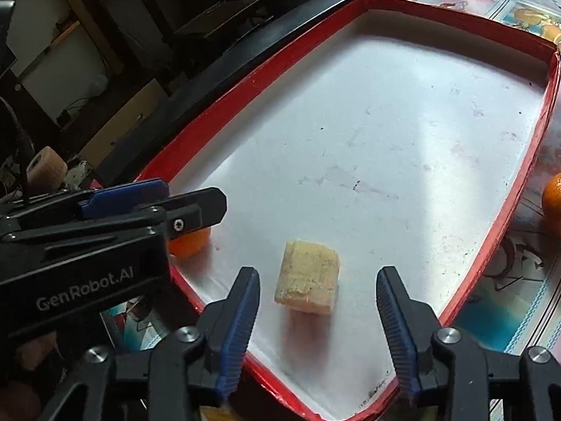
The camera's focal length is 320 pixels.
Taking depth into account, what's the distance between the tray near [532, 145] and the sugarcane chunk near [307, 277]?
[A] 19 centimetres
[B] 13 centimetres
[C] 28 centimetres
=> B
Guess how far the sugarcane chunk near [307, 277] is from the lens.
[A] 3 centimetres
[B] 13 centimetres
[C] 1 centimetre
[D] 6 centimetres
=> B
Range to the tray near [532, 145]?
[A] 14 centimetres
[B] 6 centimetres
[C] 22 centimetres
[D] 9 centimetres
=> A
